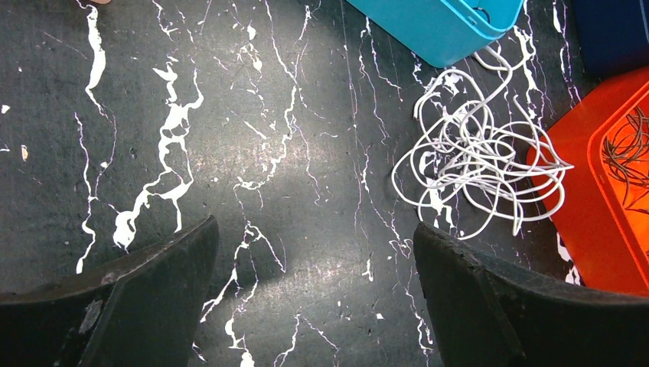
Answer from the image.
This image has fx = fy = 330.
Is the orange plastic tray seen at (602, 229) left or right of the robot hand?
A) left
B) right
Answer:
B
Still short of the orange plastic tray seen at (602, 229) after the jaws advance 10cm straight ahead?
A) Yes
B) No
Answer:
B
